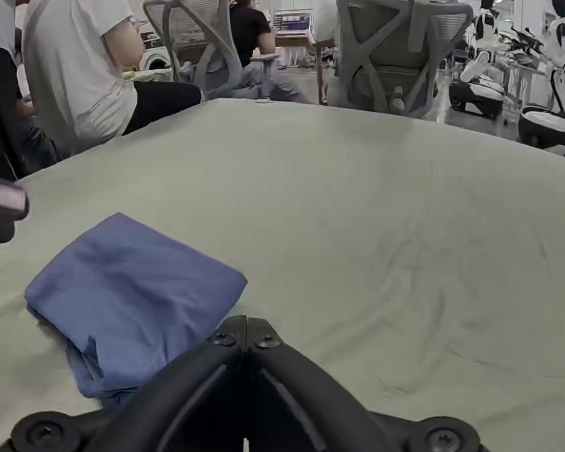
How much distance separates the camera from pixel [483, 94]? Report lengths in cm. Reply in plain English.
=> The range from the camera to pixel [483, 94] is 261.5 cm.
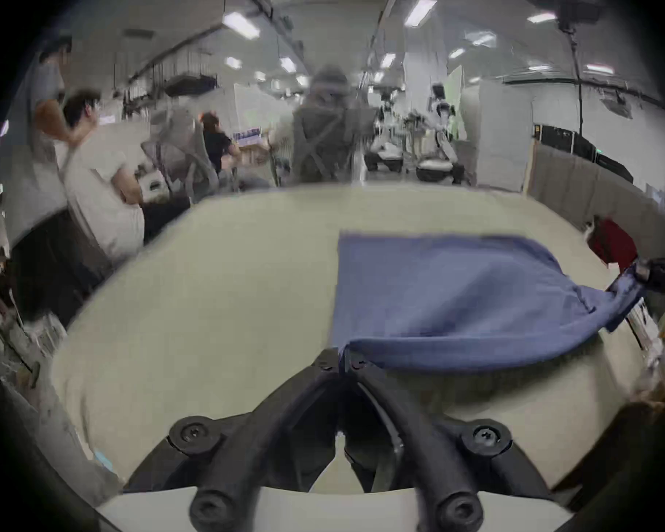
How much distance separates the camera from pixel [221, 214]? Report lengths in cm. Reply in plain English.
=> The range from the camera to pixel [221, 214] is 79.5 cm.
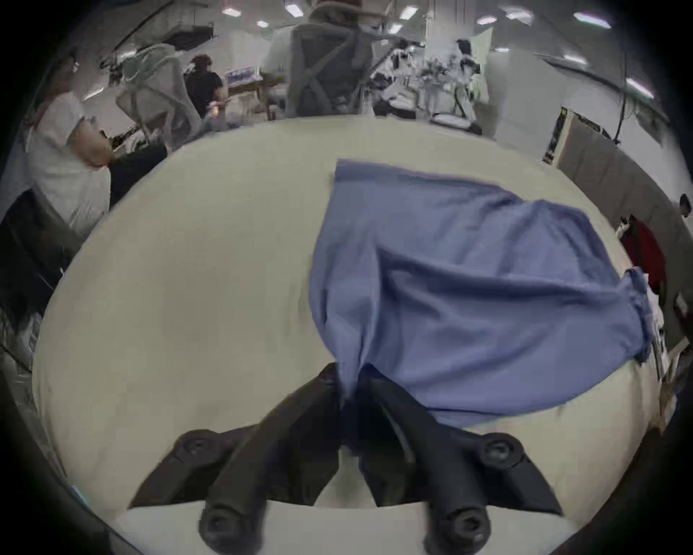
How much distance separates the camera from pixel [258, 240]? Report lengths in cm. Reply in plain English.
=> The range from the camera to pixel [258, 240] is 20.9 cm.
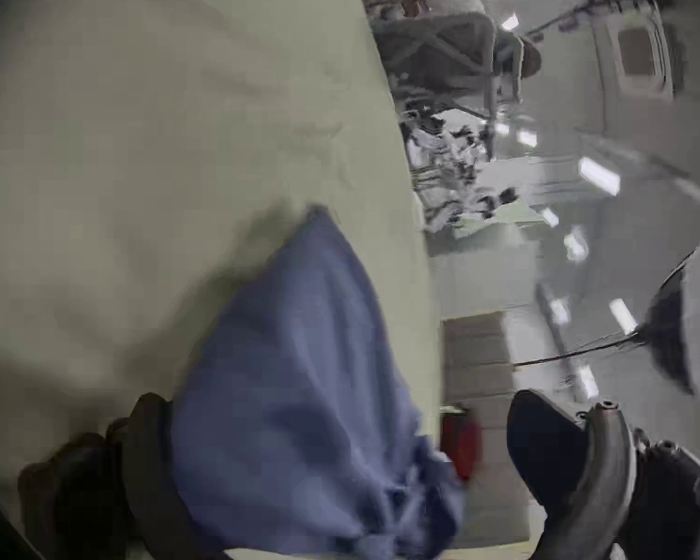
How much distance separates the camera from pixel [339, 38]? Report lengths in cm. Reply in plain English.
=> The range from the camera to pixel [339, 38] is 27.5 cm.
